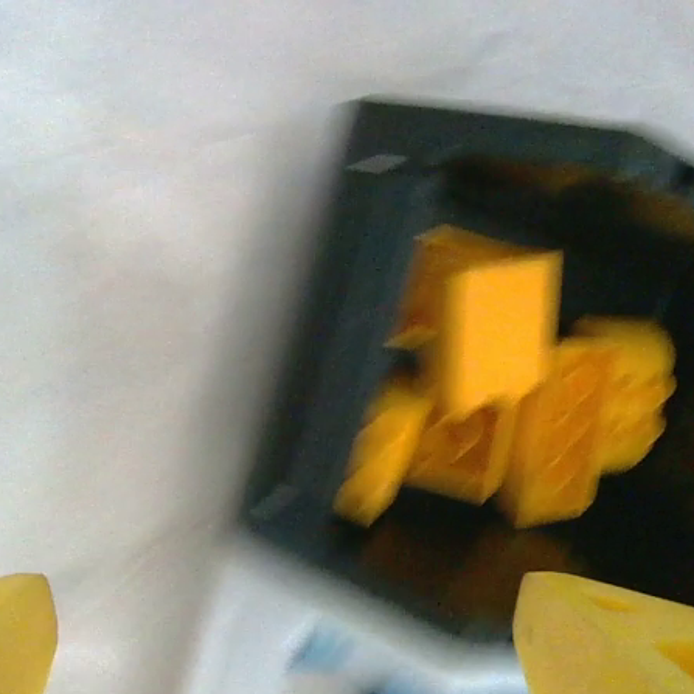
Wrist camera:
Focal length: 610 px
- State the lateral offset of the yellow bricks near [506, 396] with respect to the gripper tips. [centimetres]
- Right by 6.5 centimetres
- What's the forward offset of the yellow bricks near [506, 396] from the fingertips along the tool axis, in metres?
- 0.086 metres
